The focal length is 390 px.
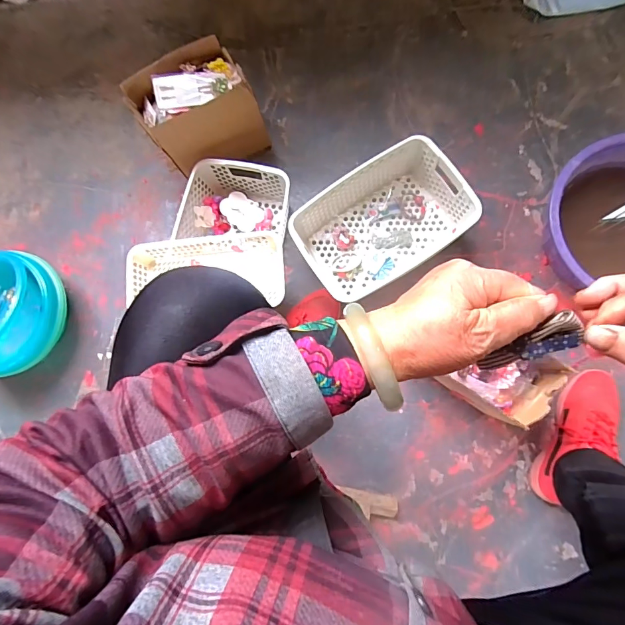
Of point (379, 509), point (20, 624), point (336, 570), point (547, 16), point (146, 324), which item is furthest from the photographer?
point (547, 16)

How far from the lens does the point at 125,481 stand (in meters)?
0.216

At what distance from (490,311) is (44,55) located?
3.808ft

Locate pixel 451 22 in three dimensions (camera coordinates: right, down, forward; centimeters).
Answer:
(30.0, -62.8, 83.3)

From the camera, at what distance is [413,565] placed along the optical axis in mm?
304

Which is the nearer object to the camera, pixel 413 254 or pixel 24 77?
pixel 413 254

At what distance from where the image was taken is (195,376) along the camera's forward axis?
0.772 ft

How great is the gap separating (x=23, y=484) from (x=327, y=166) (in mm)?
749

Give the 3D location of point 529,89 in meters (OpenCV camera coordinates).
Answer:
(0.450, -0.461, 0.798)

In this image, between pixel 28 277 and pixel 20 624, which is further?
pixel 28 277

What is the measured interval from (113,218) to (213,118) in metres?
0.328

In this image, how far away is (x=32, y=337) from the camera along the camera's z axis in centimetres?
72.0

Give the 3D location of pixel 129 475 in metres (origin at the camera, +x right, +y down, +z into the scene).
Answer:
(-0.104, 0.092, 0.218)

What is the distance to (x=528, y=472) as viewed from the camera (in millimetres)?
681

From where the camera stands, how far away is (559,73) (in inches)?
31.45

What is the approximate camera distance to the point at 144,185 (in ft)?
2.772

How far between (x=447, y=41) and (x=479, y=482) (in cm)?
89.6

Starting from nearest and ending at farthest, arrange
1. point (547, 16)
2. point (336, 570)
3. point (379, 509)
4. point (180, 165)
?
point (336, 570) → point (379, 509) → point (180, 165) → point (547, 16)

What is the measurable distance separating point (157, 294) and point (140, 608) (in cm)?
19.7

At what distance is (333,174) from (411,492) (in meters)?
0.638

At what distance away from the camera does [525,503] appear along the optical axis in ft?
2.214

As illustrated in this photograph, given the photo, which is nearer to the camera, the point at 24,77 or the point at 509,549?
the point at 509,549

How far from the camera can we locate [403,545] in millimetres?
682
